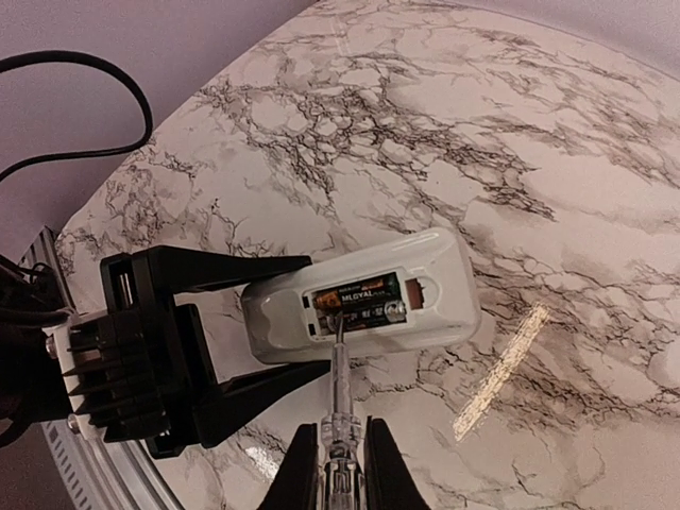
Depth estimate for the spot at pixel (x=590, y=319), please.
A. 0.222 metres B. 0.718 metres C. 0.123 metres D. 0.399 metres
A

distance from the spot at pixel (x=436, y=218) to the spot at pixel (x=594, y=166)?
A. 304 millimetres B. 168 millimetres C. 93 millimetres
B

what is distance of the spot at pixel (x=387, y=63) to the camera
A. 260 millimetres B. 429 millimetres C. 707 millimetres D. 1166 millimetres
B

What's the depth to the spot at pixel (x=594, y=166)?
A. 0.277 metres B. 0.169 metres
A

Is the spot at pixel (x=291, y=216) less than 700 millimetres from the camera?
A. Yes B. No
A

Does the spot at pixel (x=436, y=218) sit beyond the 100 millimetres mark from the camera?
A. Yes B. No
A

